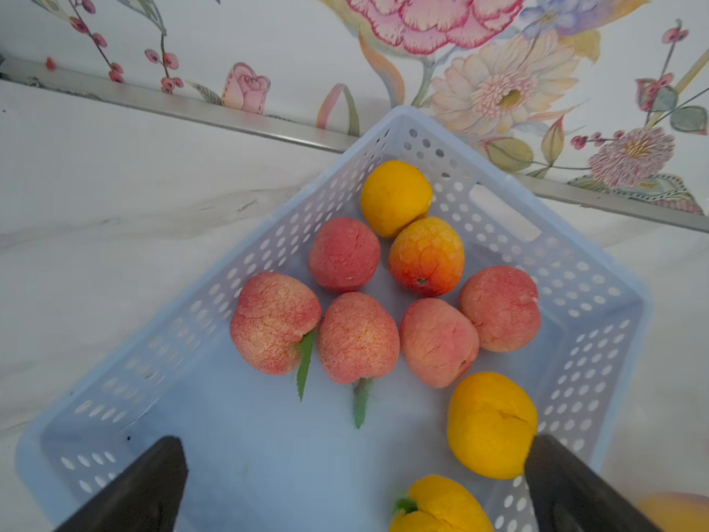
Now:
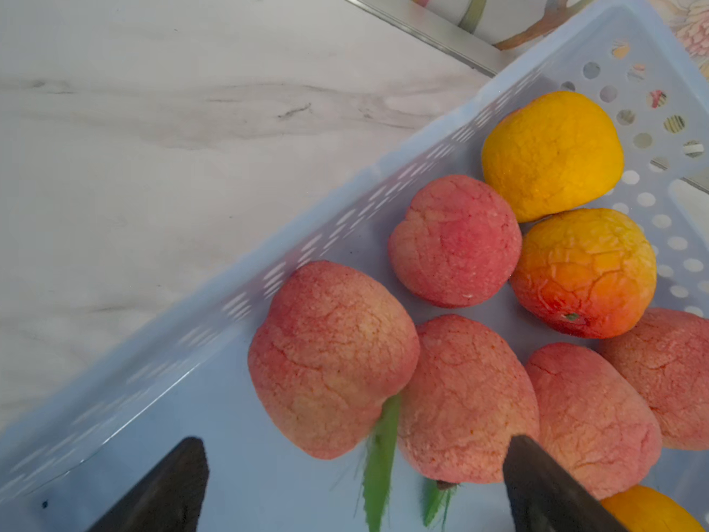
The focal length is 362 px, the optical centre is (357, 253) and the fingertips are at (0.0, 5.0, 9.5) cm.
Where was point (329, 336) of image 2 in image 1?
[263, 300]
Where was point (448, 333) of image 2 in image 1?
[339, 299]
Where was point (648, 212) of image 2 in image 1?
[468, 214]
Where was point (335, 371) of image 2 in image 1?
[268, 315]
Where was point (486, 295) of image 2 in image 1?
[362, 277]
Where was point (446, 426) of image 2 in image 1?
[336, 340]
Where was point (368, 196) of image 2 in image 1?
[273, 232]
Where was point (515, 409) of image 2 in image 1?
[371, 324]
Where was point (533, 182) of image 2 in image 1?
[381, 212]
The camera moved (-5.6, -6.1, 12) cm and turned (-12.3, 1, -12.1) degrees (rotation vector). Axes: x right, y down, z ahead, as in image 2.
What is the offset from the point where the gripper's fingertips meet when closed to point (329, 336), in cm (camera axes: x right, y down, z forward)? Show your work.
In image 1: (263, 300)
Lens distortion: small
With the camera's turn undone = (263, 300) rotated by (12.3, -1, 12.1) degrees = (257, 201)
Disparity in y = 201 - 336 = -135 px
Pixels from centre = 201 - 253 = -52 px
Depth = (focal length * move down - pixels from centre * move ahead) / disparity = (362 * (-6.1) - (-52) * 12) / (-135) = (-2208.2 - (-624)) / (-135) = -1584.2 / (-135) = 11.7 cm
Right of the camera: about -0.9 cm
Down from the camera: about 2.5 cm
From the fingertips = (right, down, depth) - fingertips = (-0.9, 2.5, 11.7) - (0.0, 5.0, 9.5) = (-0.9, -2.5, 2.2) cm
Would closing now pinch that exact spot? no
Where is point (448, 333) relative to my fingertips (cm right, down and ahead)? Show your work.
In image 1: (339, 299)
Lens distortion: small
With the camera's turn undone = (339, 299) rotated by (12.3, -1, 12.1) degrees = (332, 216)
Disparity in y = 216 - 333 = -117 px
Pixels from centre = 216 - 253 = -37 px
Depth = (focal length * move down - pixels from centre * move ahead) / disparity = (362 * (-6.1) - (-37) * 12) / (-117) = (-2208.2 - (-444)) / (-117) = -1764.2 / (-117) = 15.1 cm
Right of the camera: about 3.8 cm
Down from the camera: about 3.1 cm
From the fingertips = (right, down, depth) - fingertips = (3.8, 3.1, 15.1) - (0.0, 5.0, 9.5) = (3.8, -1.9, 5.6) cm
Would closing now pinch that exact spot? no
